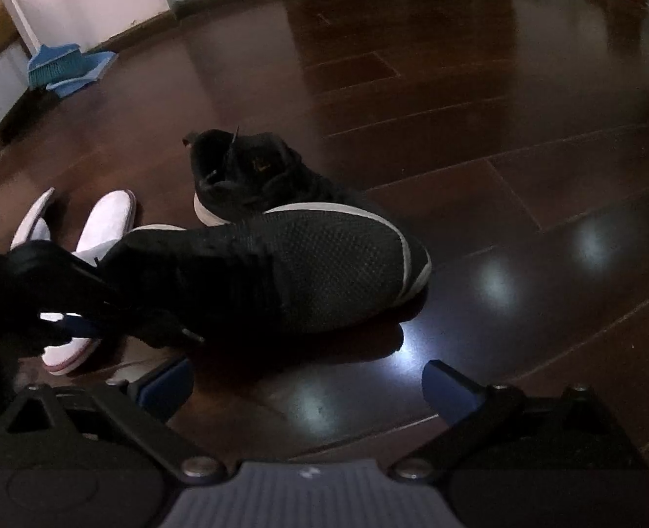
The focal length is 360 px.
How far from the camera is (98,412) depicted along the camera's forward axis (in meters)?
0.071

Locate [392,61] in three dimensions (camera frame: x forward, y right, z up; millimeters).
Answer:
(575, 125, 364)

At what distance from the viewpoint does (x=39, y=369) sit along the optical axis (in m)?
0.325

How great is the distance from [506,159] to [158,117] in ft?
1.941

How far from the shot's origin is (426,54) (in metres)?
0.578

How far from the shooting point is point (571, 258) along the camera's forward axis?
30.5cm

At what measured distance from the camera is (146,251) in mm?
219

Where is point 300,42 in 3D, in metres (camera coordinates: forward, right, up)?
(0.687, -0.046, 0.480)

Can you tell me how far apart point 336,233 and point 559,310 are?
0.216 m

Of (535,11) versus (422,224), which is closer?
(422,224)

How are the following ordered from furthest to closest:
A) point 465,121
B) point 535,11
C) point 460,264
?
point 535,11
point 465,121
point 460,264

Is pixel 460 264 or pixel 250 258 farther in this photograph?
pixel 460 264

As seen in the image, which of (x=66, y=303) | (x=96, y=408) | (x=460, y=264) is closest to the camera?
(x=96, y=408)

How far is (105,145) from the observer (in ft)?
1.933

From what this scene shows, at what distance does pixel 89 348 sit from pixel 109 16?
4.245 ft

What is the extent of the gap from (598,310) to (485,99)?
0.351 metres

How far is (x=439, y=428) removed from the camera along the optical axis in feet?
0.802

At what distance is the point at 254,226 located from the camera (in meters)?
0.250

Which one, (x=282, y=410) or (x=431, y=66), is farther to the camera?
(x=431, y=66)

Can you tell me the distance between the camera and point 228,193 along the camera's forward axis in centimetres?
29.7

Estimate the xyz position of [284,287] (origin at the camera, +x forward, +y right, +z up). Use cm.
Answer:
(25.3, -2.8, -1.6)

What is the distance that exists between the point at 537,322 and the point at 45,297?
0.366m

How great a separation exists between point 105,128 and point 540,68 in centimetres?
87.9
